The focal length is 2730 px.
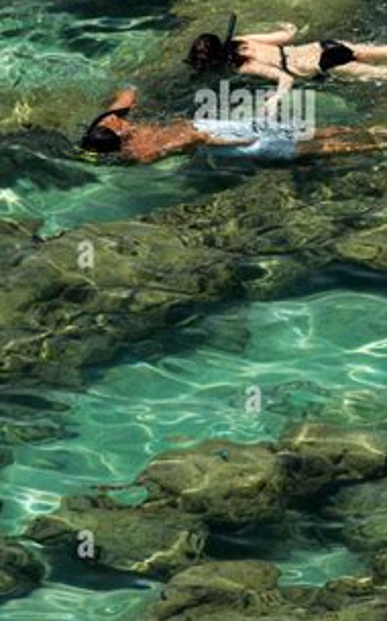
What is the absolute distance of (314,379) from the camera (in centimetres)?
1444

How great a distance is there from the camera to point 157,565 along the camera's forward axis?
13.1 m

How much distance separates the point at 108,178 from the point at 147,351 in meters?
1.62

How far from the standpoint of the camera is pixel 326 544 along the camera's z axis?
43.5ft

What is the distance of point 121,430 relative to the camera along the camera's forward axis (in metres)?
14.2

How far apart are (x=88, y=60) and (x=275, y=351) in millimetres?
3134

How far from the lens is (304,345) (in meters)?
14.7

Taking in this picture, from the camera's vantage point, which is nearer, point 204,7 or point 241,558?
point 241,558

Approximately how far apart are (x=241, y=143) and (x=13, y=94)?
5.39 feet

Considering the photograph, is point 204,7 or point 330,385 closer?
point 330,385

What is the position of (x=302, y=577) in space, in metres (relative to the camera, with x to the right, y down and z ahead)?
(0.52, 1.27, 13.06)

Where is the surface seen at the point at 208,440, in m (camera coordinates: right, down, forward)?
(0.08, 0.66, 13.98)

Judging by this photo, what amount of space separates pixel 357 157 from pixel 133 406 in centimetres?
231

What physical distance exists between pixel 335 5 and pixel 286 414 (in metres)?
3.76

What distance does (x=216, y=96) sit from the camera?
16.3 metres

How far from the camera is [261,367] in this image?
14.6 meters

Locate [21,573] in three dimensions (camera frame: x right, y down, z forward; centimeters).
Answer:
(-82, 125, 1313)

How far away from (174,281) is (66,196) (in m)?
1.26

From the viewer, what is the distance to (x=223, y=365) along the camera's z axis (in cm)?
1463

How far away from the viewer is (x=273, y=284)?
49.2 ft
